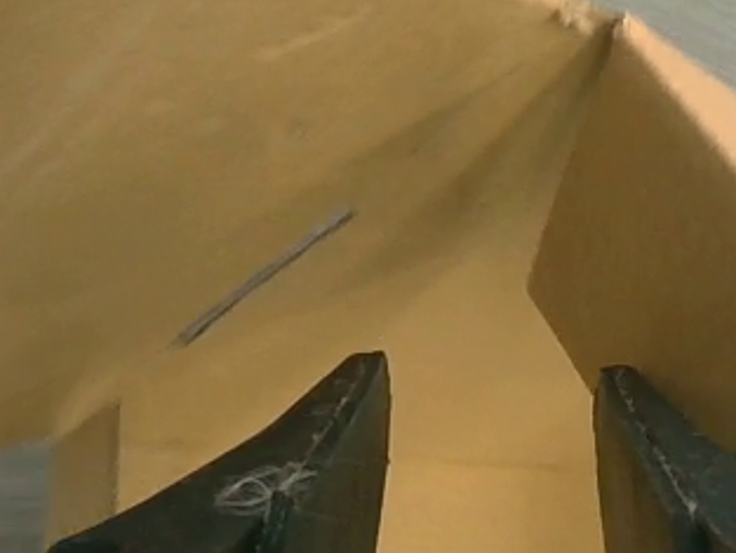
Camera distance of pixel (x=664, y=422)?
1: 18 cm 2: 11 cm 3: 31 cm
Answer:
2
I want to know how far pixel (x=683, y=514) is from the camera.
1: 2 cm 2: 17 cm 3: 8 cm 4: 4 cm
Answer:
3
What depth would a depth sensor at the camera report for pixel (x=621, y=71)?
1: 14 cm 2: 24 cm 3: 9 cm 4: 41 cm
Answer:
1
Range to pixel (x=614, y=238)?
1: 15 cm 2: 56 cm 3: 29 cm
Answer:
1
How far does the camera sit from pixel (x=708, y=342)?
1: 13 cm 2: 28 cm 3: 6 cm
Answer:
1
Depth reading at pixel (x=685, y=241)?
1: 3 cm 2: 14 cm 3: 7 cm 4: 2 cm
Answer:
2
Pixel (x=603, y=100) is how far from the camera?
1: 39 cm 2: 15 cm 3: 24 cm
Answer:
2
